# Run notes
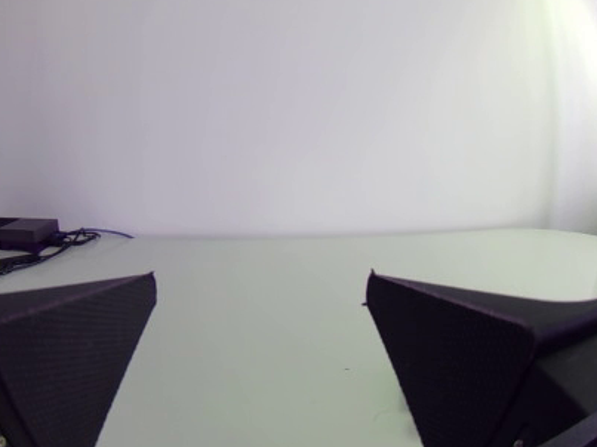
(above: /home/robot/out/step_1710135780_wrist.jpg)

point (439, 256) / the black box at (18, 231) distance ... 958 mm
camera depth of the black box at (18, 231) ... 583 mm
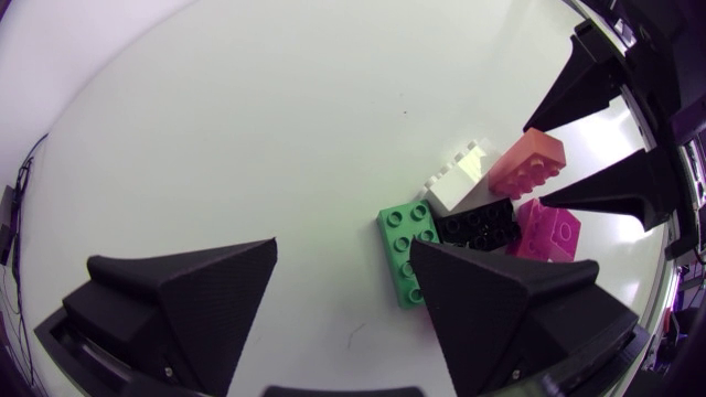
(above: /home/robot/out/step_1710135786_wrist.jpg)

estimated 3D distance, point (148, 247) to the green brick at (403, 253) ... 202 mm
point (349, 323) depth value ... 142 mm
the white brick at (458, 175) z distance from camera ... 146 mm
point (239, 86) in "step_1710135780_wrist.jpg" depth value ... 704 mm
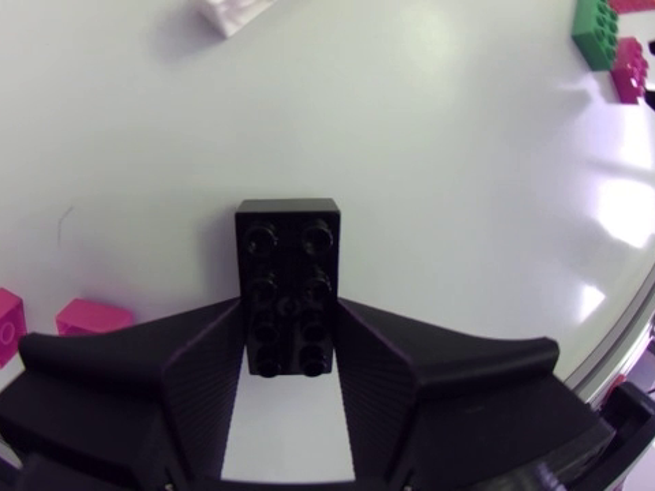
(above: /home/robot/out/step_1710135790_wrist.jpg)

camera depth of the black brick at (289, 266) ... 99 mm
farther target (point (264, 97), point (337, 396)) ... point (337, 396)
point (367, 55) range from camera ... 102 mm
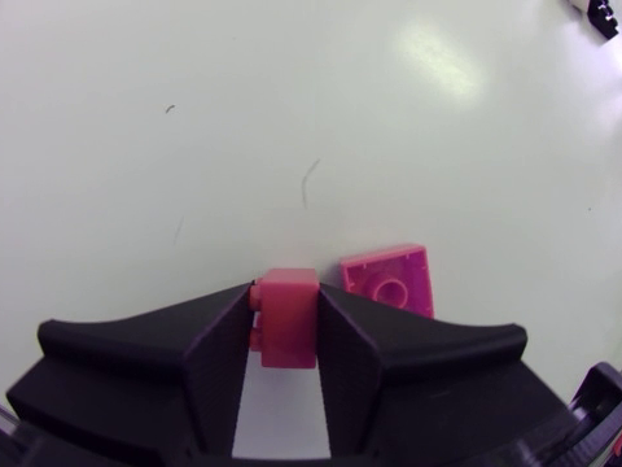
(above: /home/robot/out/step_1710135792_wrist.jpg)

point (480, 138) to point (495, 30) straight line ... 77 mm
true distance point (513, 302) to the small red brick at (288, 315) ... 115 mm
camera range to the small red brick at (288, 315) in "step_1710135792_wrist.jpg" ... 108 mm
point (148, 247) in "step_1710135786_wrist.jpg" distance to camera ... 161 mm
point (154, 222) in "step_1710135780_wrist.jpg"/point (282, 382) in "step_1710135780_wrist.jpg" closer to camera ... point (282, 382) in "step_1710135780_wrist.jpg"
